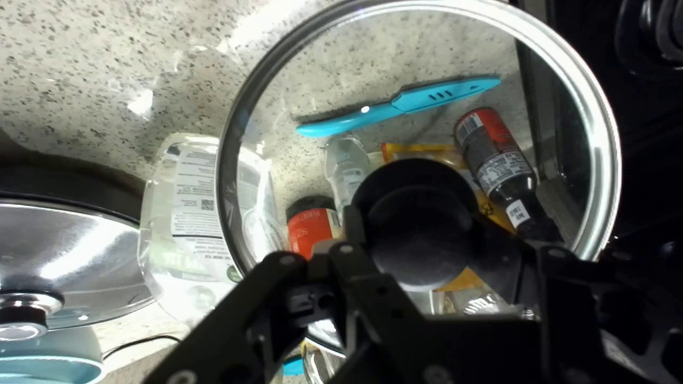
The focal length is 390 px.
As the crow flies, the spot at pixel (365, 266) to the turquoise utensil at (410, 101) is 28 cm.
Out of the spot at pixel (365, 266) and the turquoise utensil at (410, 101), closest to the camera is the spot at pixel (365, 266).
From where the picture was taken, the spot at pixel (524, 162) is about 38 cm away.
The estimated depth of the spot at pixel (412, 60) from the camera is 34 cm.
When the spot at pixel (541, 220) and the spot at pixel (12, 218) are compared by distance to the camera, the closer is the spot at pixel (12, 218).
